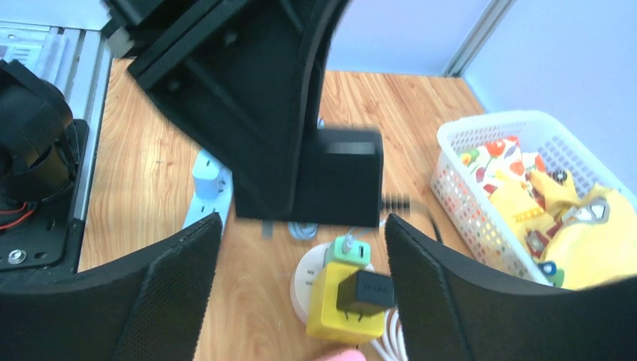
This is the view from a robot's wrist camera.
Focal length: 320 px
(1) Which horizontal side of the plug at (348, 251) does the robot's hand occupy in the photo?
[1] right
[2] left
Solution: [2]
(2) Where is the plug relative to the white power strip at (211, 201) in the image, left or right?
[1] right
[2] left
Solution: [1]
(3) Is the gripper's fingertip position short of the plug after moving 0.043 m forward?
[1] No
[2] Yes
Solution: [2]
